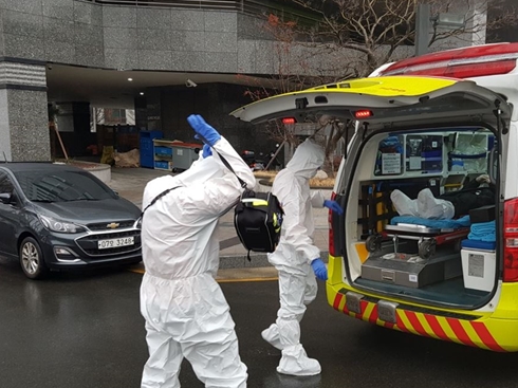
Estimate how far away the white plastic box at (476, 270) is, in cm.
418.8
